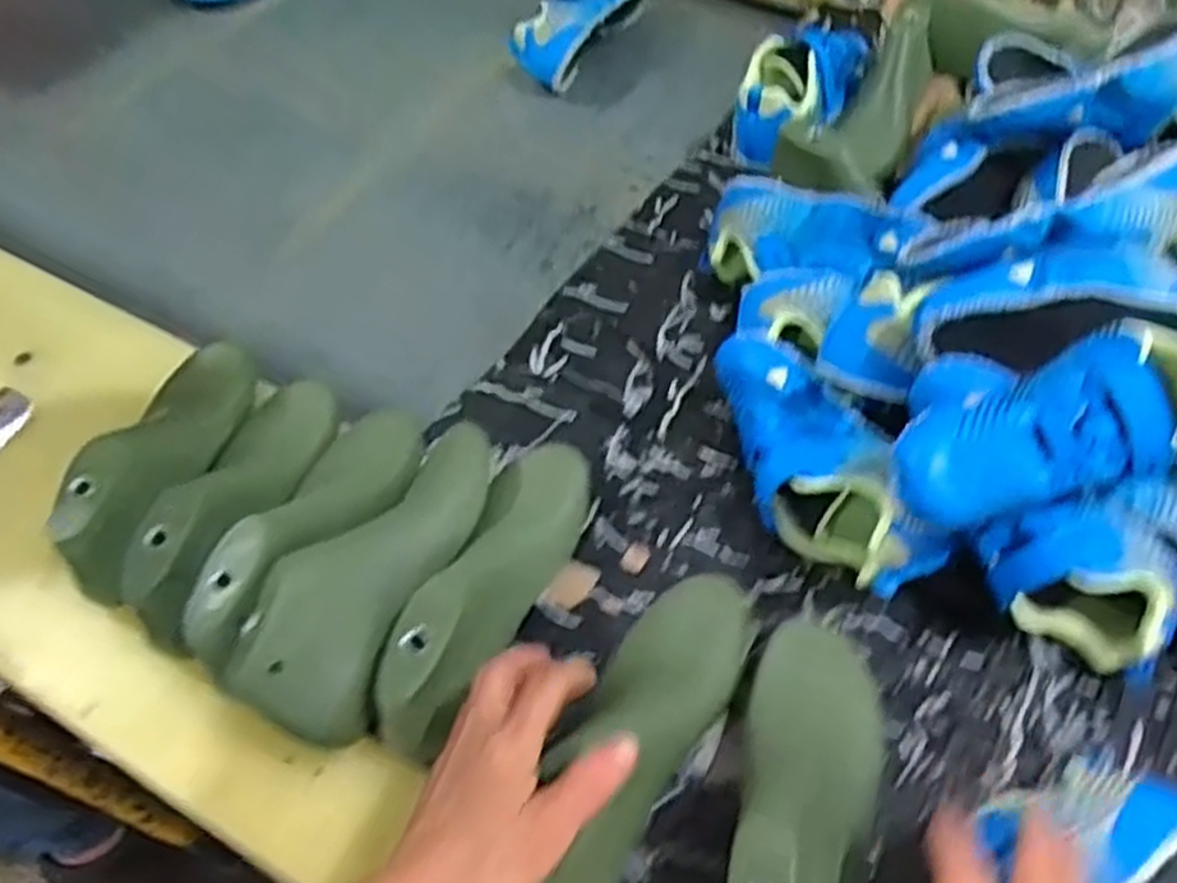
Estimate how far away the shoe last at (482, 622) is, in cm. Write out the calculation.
Endpoints: (578, 450), (381, 741)
Physical span ≈ 22.0 cm
Span in pixels = √((578 - 381)² + (741 - 450)²) = 351 px
Focal length ≈ 930 px
Depth = focal length · physical span / span in pixels = 930 · 22.0 / 351 = 58.3 cm
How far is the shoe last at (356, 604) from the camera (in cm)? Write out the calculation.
Endpoints: (462, 422), (298, 736)
Physical span ≈ 21.7 cm
Span in pixels = √((462 - 298)² + (736 - 422)²) = 354 px
Depth = focal length · physical span / span in pixels = 930 · 21.7 / 354 = 57.0 cm
